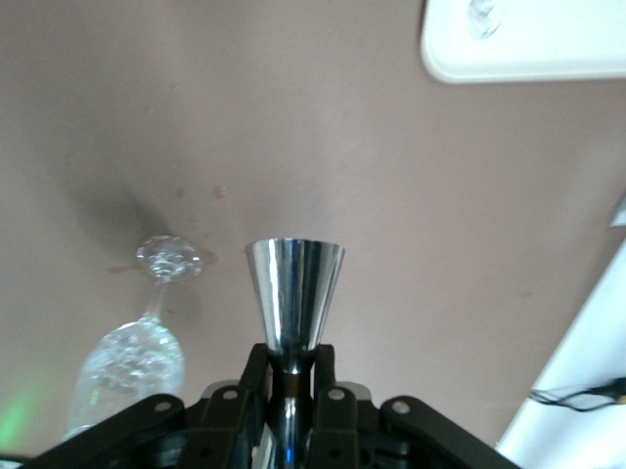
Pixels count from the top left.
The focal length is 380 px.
Distance of the shiny metal jigger seen at <294, 292> from the lens (cm)?
=> About 13.9 centimeters.
What is the depth value of the spot at <342, 19> (cm)?
=> About 28.1 centimeters.
So how far away from us is the spot at <263, 228> in this picture (cm)?
=> About 40.0 centimeters.
What distance is the spot at <251, 65> from the camera at (cm)?
=> About 29.7 centimeters.
How far back is the spot at <242, 116> relative to the spot at <150, 439>, as seen by the camera (cm)?
=> About 21.9 centimeters.
For this image, determine the depth of the spot at <208, 333>. I need it in cm.
=> About 50.6 centimeters.
distance the spot at <242, 116> and the shiny metal jigger seen at <294, 292>
I need it in cm.
=> About 22.8 centimeters.
